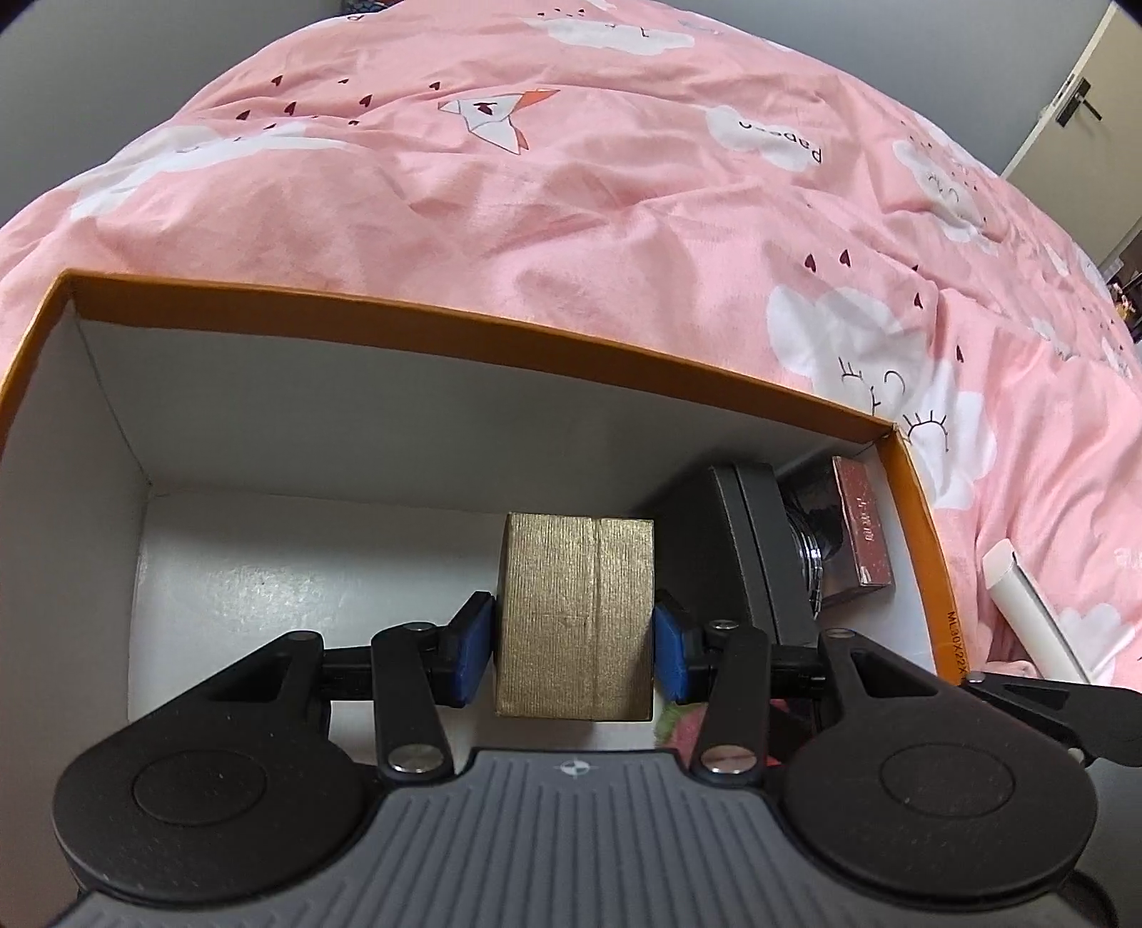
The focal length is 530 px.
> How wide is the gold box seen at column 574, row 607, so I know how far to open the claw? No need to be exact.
4 centimeters
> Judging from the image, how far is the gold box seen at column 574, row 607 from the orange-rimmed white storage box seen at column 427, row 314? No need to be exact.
8 centimeters
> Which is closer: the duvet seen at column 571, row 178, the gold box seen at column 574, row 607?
the gold box
